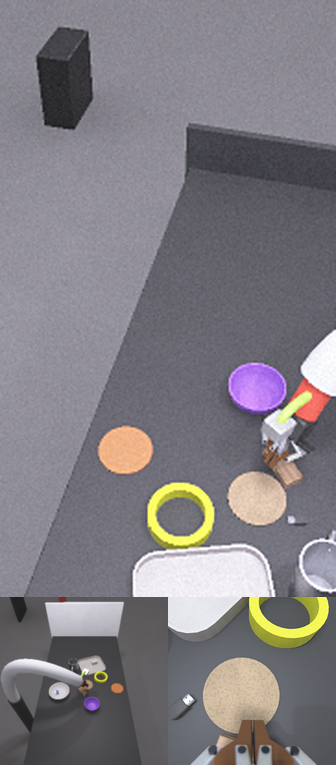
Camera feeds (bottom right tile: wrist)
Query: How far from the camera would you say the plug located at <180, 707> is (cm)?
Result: 13.8 centimetres or so.
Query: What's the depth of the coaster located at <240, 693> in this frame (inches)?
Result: Roughly 5.9 inches from the viewpoint.
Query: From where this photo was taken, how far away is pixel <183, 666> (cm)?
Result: Depth: 16.0 centimetres.
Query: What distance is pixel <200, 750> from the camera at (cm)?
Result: Approximately 13.7 centimetres.
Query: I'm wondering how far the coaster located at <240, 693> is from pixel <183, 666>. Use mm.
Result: approx 82 millimetres
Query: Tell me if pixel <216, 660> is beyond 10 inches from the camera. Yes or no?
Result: No.
